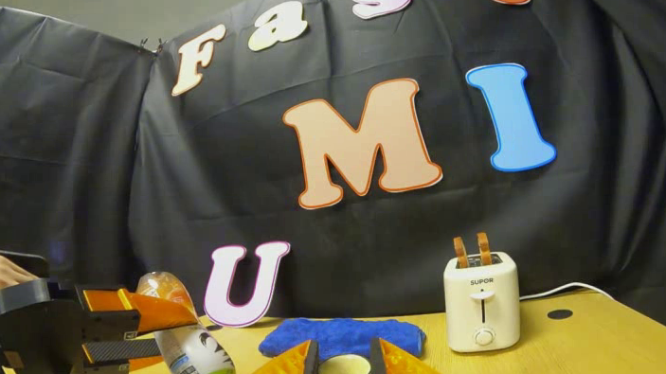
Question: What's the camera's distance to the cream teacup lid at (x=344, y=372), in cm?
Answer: Close to 11.6 cm.

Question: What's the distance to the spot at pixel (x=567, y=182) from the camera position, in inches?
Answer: Depth: 22.6 in.

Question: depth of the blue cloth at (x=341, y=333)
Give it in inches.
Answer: About 21.7 in from the camera.

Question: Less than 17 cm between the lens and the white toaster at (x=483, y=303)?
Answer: no

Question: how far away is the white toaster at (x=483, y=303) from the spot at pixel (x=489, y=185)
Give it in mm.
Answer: Roughly 361 mm.

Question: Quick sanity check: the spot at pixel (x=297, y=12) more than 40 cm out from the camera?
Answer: yes

